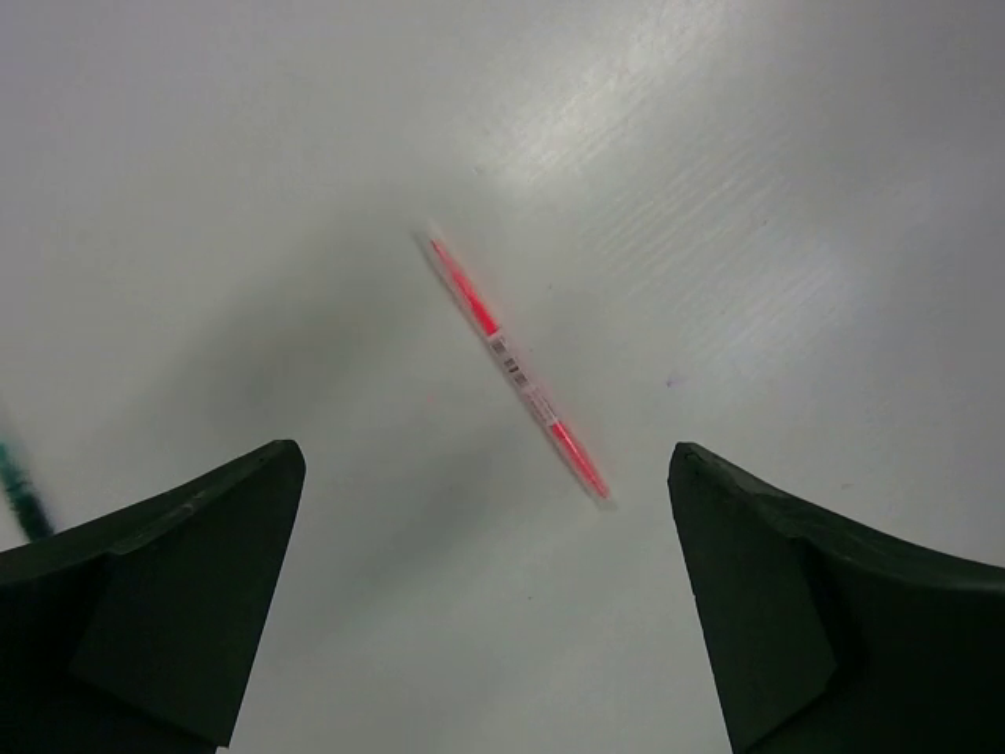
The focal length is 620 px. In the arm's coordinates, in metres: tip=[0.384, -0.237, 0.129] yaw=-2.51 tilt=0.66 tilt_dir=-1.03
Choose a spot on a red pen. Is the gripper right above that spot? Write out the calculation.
Red pen: at (468, 299)
Where the gripper would land: (475, 363)
Gap right in the picture: about -0.003 m
Gap up in the picture: about 0.027 m
Picture right, in the arm's axes = (cos(yaw), sin(yaw)) = (cos(-2.51), sin(-2.51)) = (-0.807, -0.590)
Picture up, in the arm's axes = (-sin(yaw), cos(yaw)) = (0.590, -0.807)
Move = gap right * picture right + gap up * picture up = -0.003 * (-0.807, -0.590) + 0.027 * (0.590, -0.807) = (0.018, -0.020) m
Target = tip + move = (0.384, -0.237) + (0.018, -0.020) = (0.402, -0.257) m
Distance to move = sqrt(0.018^2 + (-0.020)^2) = 0.027 m
Lined up (within 0.02 m)? 0.027 >= 0.02, so no
